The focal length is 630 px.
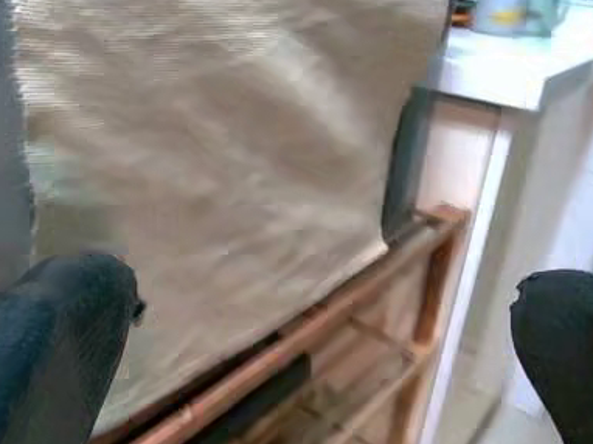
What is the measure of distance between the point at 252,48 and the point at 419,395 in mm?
620

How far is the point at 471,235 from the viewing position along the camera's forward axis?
0.722 meters

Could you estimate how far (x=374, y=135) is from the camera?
46.0cm

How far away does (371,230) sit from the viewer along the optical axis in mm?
510

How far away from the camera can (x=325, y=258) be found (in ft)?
1.475

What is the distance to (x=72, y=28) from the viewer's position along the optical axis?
224 mm

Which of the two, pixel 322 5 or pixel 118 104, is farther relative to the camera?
pixel 322 5

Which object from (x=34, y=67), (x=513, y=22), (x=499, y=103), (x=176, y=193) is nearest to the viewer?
(x=34, y=67)

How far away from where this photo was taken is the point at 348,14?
36.6 centimetres

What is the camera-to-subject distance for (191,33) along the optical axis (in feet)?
0.890

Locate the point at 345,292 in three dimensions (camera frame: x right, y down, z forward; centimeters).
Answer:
(4.0, 5.8, 51.9)

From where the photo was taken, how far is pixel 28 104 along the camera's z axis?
0.220 metres

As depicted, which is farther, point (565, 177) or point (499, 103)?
point (565, 177)

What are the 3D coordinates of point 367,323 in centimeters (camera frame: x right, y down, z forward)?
(8.3, 12.0, 74.1)

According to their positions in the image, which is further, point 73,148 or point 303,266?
point 303,266

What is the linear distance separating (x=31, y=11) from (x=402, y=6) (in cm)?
26.1

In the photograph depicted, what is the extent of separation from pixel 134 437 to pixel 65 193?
167 millimetres

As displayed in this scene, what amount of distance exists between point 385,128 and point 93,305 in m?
0.407

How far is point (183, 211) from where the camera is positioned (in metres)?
0.304

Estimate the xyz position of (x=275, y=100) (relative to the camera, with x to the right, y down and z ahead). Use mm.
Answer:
(-11, -66, 337)

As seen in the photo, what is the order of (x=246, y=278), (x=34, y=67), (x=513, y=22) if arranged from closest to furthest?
(x=34, y=67) → (x=246, y=278) → (x=513, y=22)

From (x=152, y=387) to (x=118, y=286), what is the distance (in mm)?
249
